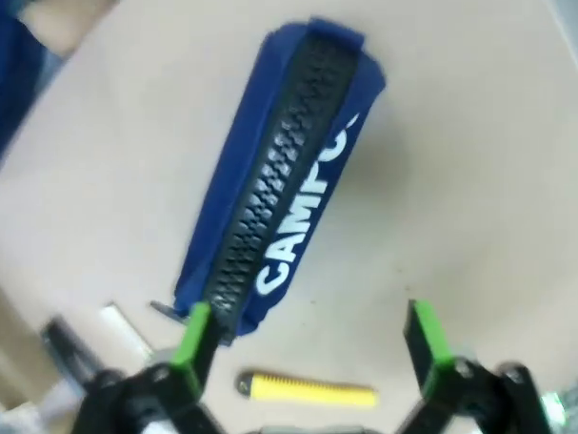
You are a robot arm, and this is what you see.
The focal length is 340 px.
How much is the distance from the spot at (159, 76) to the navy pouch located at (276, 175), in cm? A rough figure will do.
Best guess: 16 cm.
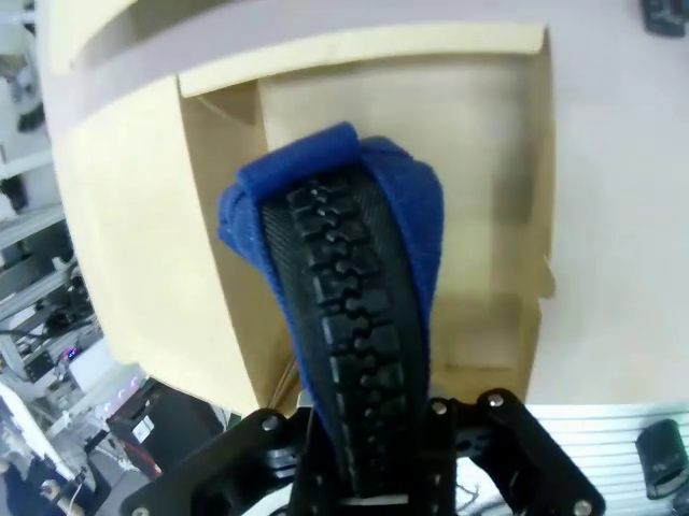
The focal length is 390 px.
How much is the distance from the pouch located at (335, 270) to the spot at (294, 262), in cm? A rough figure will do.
Best guess: 1 cm.
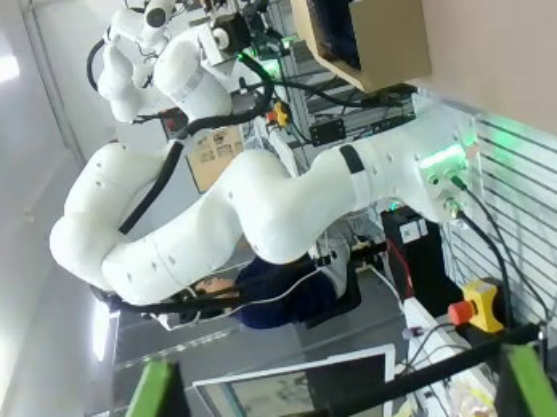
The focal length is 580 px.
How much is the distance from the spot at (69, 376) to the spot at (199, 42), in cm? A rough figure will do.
Best guess: 343 cm.
